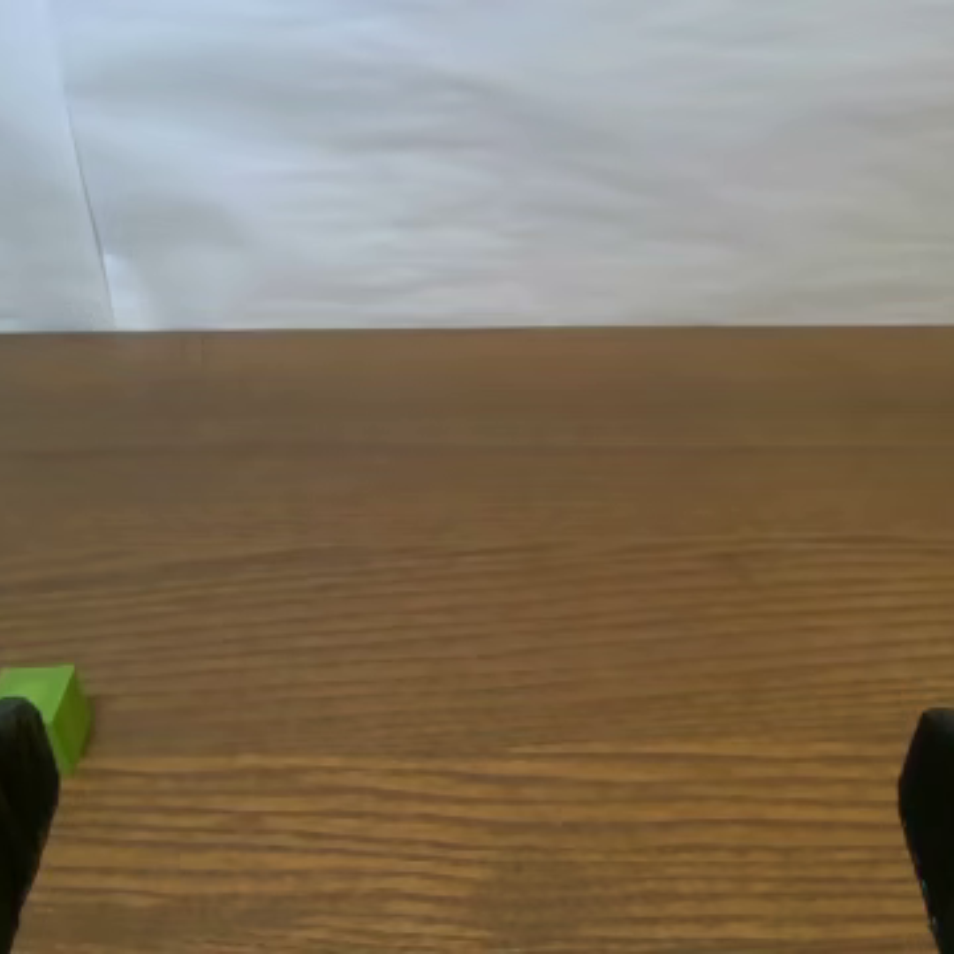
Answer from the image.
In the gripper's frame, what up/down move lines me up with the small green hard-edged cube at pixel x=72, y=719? The gripper should go 5.6 inches down.
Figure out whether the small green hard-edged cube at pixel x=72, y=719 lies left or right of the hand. Looks like left.
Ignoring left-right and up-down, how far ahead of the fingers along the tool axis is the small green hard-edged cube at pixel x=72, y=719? Approx. 6.0 inches.
